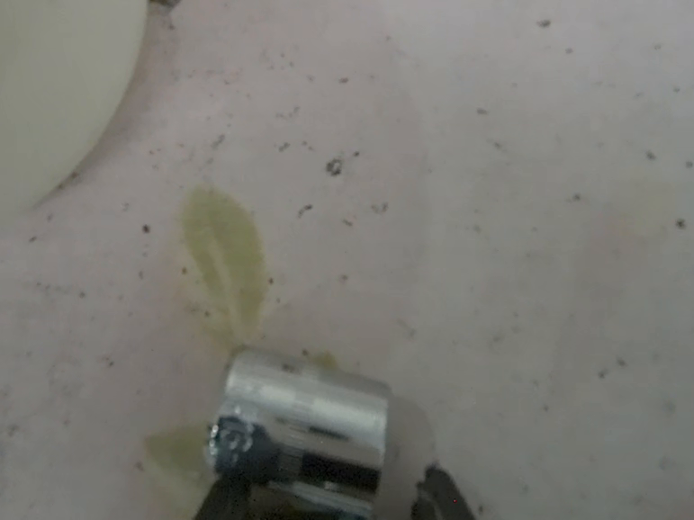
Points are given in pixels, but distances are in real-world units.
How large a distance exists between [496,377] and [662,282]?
0.032 meters

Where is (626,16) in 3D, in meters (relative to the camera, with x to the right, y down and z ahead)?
(0.051, -0.042, 0.107)

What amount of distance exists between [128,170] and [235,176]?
0.76 inches

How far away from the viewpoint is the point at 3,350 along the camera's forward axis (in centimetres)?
10.5

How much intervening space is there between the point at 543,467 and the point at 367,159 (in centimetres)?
5.5

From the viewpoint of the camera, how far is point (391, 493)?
0.105 metres

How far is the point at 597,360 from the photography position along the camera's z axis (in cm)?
10.6

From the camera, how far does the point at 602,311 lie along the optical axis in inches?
4.18

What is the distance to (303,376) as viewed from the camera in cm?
9.6

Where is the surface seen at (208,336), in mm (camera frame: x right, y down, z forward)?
(-24, 12, 106)

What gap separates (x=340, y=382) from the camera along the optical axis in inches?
3.78

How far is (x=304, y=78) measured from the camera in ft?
0.350

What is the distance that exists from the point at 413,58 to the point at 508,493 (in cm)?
7.0

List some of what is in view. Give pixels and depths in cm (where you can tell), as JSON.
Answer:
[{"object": "storage box", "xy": [30, 55]}, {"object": "socket", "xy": [308, 429], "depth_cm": 9.3}]

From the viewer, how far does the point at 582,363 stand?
0.106 m
